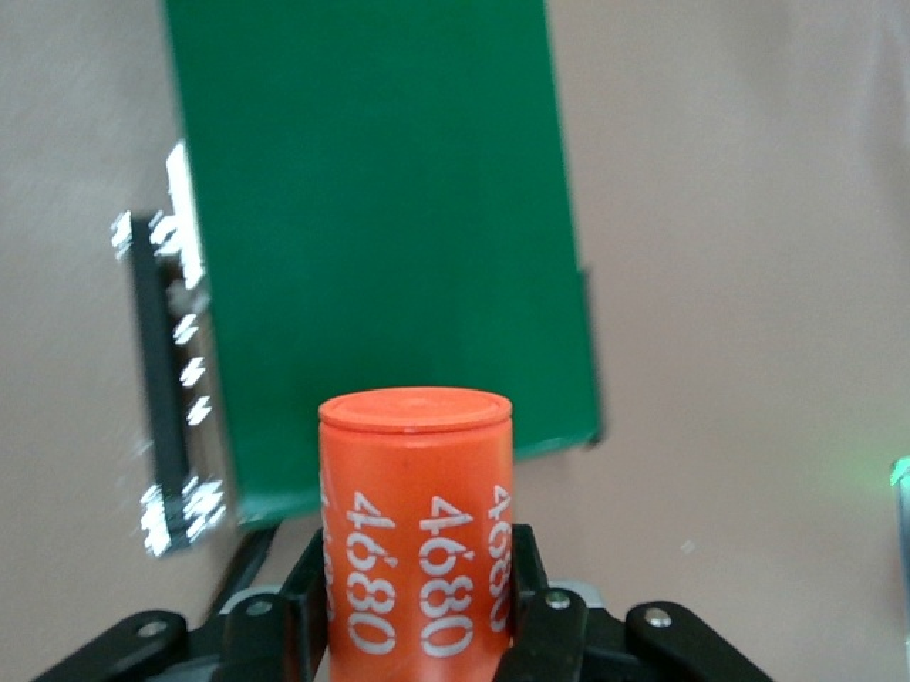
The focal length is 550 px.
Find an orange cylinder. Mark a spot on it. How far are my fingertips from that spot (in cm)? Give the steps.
Where the fingertips would meet: at (424, 555), depth: about 16.4 cm
Orange cylinder: at (415, 461), depth: about 11.2 cm
Ahead = object depth - fingertip depth = 11.2 - 16.4 = -5.2 cm
Right of the fingertips: about 0.1 cm
Down from the fingertips: about -3.9 cm
Distance = sqrt(ahead^2 + right^2 + down^2) = sqrt((-5.2)^2 + 0.1^2 + (-3.9)^2) = 6.5 cm
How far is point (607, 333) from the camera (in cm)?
32.9
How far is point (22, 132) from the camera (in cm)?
22.5
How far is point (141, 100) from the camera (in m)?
0.241
